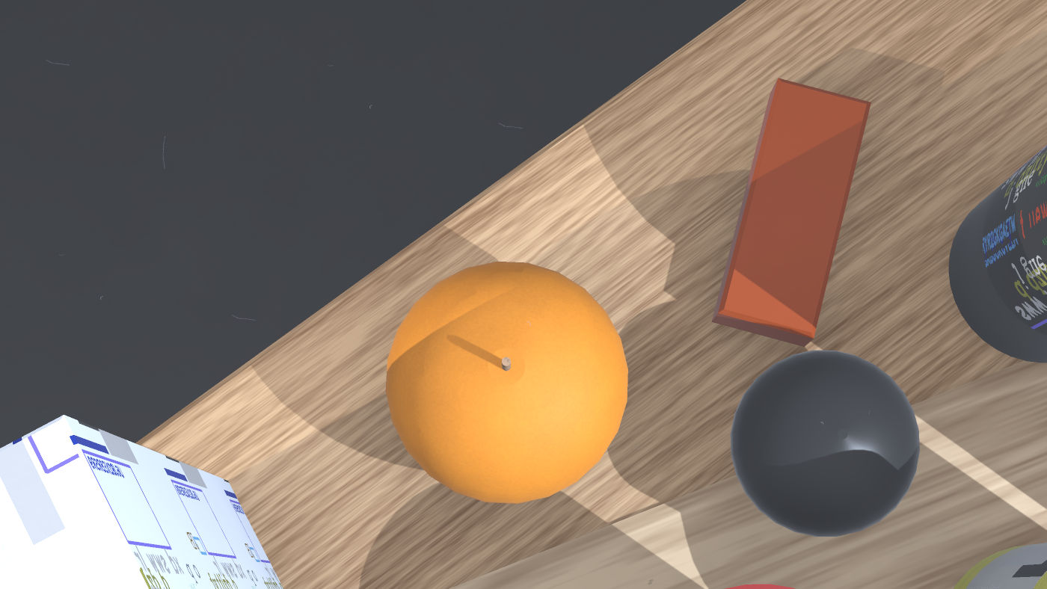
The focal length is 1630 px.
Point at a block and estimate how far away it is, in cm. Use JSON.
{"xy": [791, 213], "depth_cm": 51.9}
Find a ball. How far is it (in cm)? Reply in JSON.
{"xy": [825, 443], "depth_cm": 46.8}
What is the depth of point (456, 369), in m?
0.463
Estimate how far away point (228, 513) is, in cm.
48.4
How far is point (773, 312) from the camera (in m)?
0.513
